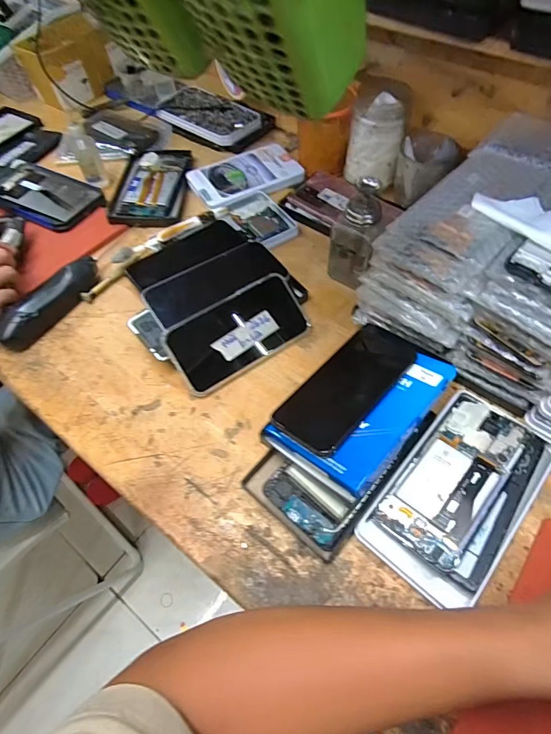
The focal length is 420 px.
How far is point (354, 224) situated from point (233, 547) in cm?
34.6

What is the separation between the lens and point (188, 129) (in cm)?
66.3

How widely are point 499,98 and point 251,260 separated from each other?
0.335 meters

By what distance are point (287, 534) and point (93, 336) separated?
1.020 feet

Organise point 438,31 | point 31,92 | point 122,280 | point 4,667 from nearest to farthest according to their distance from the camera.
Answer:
point 438,31
point 122,280
point 31,92
point 4,667

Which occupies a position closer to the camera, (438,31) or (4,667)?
(438,31)

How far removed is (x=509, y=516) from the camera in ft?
1.158

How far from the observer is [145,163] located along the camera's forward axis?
62.7 centimetres

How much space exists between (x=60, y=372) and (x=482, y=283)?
43.3cm

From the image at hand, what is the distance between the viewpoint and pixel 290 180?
60.0 centimetres

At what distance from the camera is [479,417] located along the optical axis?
395 millimetres

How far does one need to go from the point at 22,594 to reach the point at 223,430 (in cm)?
86.3

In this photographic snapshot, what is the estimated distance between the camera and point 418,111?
0.534 meters

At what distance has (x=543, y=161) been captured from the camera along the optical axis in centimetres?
42.0

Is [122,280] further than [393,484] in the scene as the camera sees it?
Yes

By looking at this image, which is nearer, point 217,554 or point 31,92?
point 217,554

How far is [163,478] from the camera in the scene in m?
0.387

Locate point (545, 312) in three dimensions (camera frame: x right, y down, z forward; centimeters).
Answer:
(21.9, -4.4, 33.7)

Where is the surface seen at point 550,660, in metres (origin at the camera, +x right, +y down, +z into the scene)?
(0.148, 0.158, 0.223)

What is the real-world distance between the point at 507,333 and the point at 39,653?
1.078m

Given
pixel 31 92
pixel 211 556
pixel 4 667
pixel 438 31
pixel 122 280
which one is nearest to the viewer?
pixel 211 556

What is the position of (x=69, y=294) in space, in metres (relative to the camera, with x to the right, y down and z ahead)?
(-0.244, -0.086, 0.493)

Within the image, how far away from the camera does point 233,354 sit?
44.0 cm
